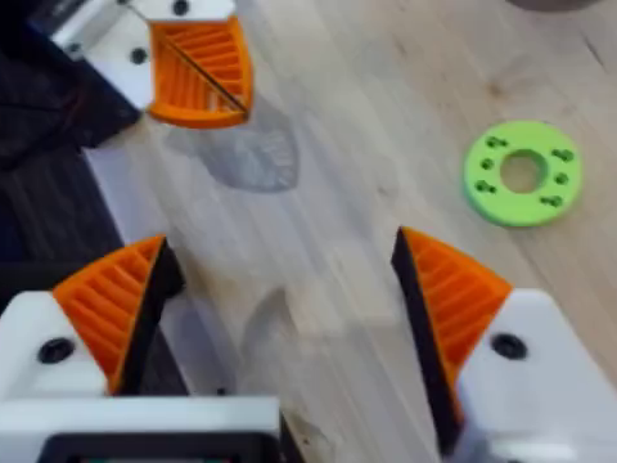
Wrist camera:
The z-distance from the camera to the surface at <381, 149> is 43.0 cm.
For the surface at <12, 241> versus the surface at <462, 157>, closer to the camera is the surface at <462, 157>.
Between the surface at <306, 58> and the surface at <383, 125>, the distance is 10.0 cm.
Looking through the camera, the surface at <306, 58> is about 44.9 cm away.
